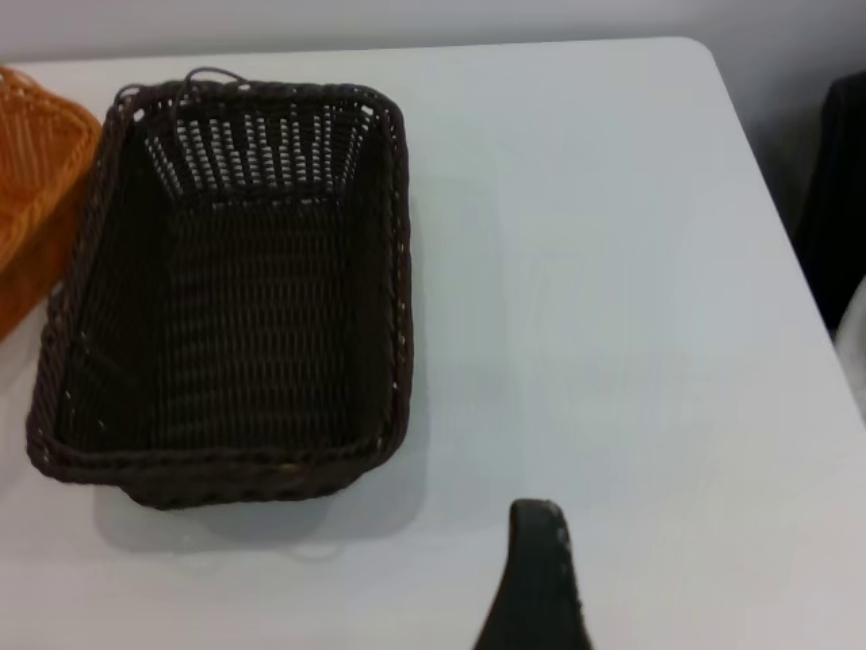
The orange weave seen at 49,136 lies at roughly 0.62 m from the camera.
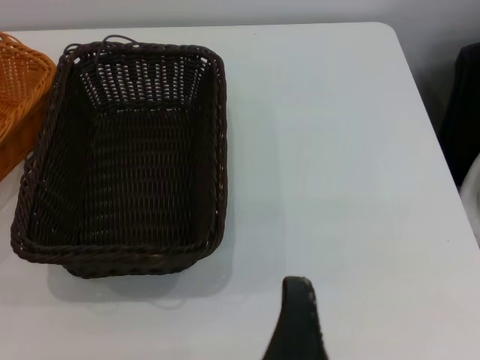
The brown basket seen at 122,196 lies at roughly 0.55 m from the camera.
